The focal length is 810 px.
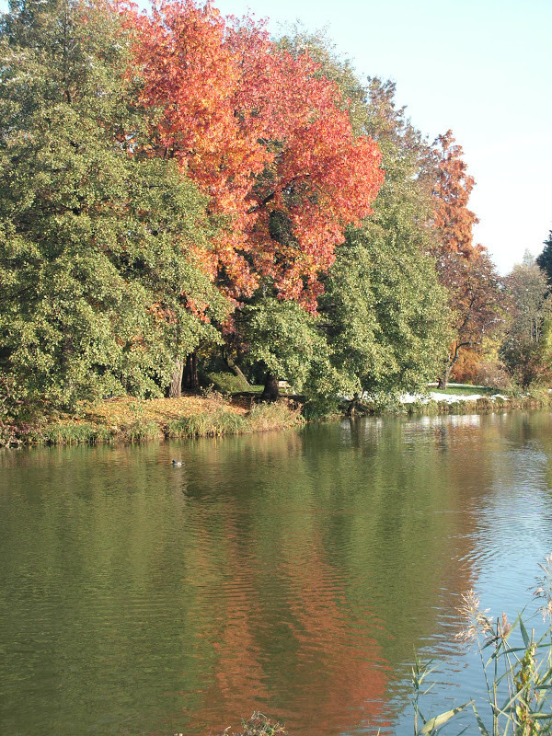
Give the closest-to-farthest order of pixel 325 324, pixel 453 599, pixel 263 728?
1. pixel 263 728
2. pixel 453 599
3. pixel 325 324

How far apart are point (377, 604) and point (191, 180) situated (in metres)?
18.5

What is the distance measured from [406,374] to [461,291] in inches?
729

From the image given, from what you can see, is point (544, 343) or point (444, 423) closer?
point (444, 423)

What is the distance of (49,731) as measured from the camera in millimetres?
6492

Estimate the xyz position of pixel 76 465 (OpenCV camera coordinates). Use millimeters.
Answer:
(-5048, 2460, 20594)

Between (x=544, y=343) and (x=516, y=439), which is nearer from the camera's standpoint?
(x=516, y=439)

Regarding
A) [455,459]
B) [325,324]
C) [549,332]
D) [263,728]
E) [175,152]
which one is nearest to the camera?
[263,728]

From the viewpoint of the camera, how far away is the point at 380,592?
10078 millimetres

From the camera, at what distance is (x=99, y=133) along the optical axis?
78.7 ft

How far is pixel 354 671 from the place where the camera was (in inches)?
300

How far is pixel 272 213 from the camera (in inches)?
1190

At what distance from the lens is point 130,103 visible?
82.2 feet

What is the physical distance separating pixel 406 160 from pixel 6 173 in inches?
764

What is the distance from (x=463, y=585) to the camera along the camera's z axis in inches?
404

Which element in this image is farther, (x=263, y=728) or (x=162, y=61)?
(x=162, y=61)

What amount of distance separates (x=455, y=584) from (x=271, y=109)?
818 inches

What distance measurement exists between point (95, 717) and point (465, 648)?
3.71 metres

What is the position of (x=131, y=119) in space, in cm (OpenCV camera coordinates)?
(-429, -736, 2403)

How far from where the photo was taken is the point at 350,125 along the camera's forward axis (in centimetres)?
2852

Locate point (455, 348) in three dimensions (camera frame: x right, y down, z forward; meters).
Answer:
(11.30, -1.24, 51.06)

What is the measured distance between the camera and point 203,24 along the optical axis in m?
25.3

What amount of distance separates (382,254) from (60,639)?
24.5 meters
